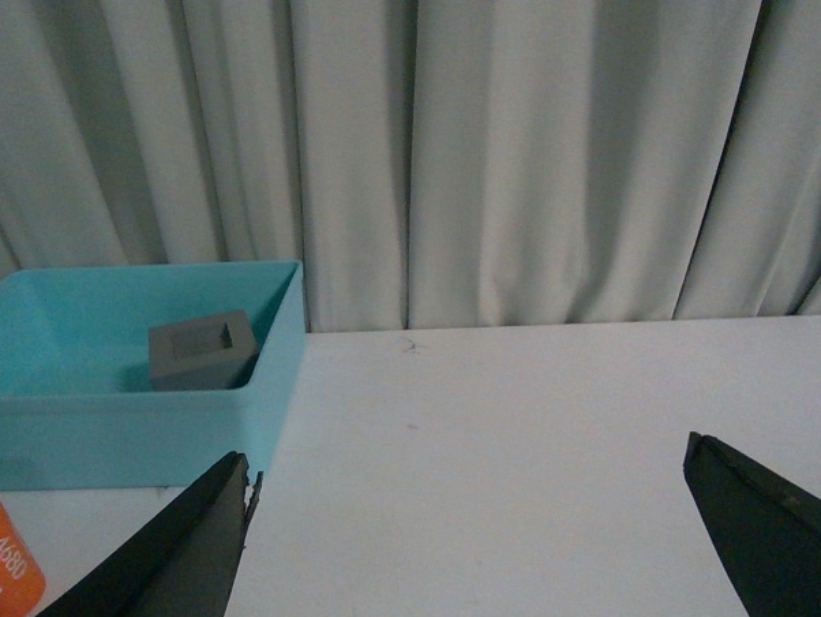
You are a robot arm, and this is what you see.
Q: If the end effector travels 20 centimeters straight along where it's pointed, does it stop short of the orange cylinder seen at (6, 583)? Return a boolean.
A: False
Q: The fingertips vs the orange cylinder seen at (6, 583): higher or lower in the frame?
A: Higher
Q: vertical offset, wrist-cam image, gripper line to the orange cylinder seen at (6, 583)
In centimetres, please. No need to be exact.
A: 23 centimeters down
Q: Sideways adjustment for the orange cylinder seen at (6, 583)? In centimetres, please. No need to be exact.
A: 25 centimeters left
